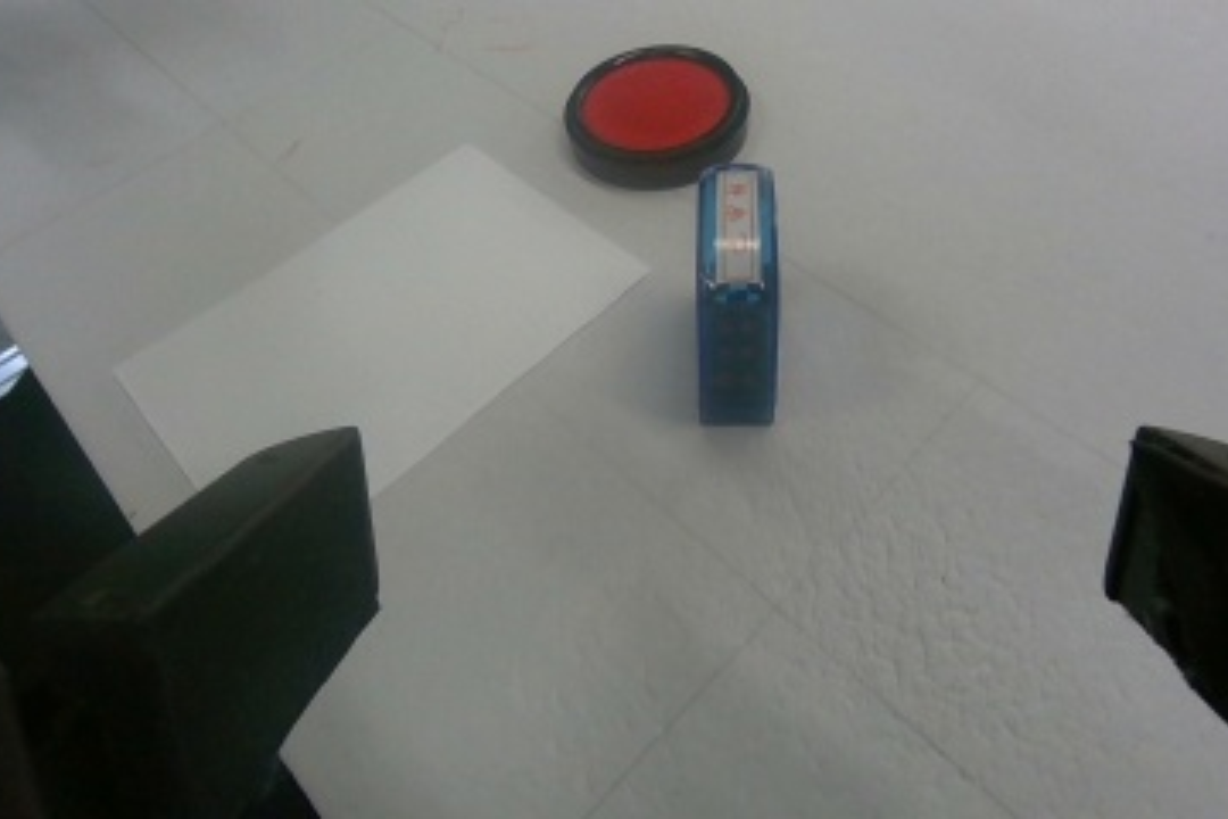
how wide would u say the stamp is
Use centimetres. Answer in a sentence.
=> It's about 2cm across.
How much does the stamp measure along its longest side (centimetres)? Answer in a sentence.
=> I make the stamp about 7cm.
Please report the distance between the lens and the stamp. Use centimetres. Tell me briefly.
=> Maybe 17cm.
